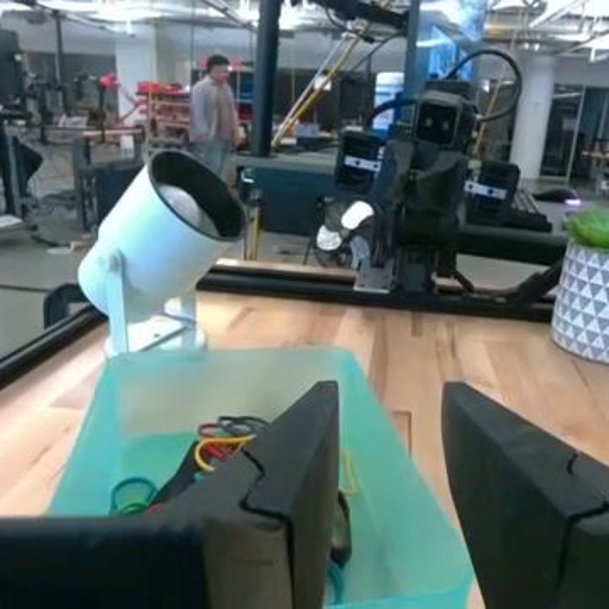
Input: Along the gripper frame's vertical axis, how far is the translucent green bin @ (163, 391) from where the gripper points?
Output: 14.2 cm down.
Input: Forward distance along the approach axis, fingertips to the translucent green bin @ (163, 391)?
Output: Roughly 26.7 cm.
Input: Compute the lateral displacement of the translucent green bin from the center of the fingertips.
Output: 14.6 cm to the left.
